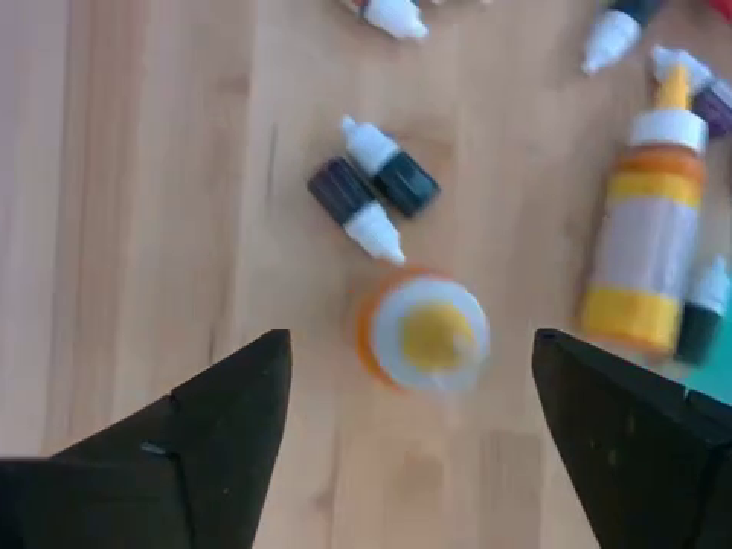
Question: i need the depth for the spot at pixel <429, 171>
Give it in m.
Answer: It's 0.212 m away.

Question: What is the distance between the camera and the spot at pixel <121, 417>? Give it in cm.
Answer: 19.7 cm.

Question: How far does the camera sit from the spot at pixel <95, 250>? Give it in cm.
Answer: 20.0 cm or so.

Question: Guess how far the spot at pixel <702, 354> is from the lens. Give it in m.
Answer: 0.200 m or so.

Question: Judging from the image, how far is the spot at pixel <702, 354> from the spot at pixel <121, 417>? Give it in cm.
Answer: approx 23.6 cm

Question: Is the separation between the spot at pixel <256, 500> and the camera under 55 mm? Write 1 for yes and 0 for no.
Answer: 0

